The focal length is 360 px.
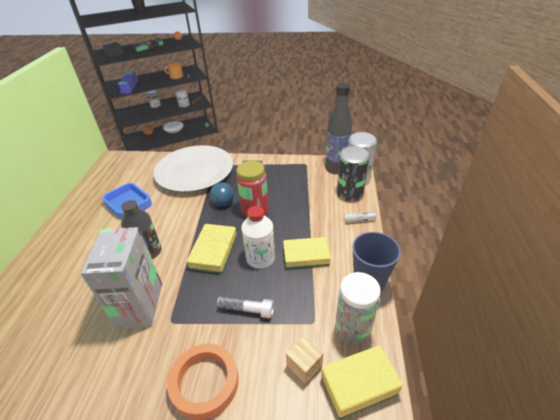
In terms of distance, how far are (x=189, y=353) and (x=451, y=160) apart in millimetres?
2298

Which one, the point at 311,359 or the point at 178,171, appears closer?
the point at 311,359

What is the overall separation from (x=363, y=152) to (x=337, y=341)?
42.0 centimetres

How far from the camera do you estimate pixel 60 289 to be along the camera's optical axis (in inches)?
27.67

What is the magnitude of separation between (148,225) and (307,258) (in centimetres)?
32.2

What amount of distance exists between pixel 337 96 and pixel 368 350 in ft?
1.826

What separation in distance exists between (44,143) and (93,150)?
0.187m

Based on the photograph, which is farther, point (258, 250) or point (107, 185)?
point (107, 185)

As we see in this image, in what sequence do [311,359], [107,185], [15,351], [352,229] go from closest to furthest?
[311,359], [15,351], [352,229], [107,185]

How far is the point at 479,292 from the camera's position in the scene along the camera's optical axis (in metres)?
0.922

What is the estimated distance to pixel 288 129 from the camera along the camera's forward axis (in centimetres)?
277.5

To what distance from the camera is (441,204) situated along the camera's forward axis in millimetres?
2059

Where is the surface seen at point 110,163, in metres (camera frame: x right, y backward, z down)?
(-0.493, -1.034, -0.135)

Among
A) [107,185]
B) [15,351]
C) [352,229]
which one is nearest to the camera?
[15,351]

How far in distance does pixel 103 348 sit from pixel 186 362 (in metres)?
0.158

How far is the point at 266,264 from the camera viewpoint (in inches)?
28.30

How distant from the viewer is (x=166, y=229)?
819 mm

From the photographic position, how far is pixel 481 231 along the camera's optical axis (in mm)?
927

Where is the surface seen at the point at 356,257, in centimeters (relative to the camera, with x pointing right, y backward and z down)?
(13.1, -60.7, 8.2)

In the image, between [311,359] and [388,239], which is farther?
[388,239]

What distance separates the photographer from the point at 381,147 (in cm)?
253.8

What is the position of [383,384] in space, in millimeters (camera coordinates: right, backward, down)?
(148, -511, 251)

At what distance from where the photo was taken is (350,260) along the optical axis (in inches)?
28.78
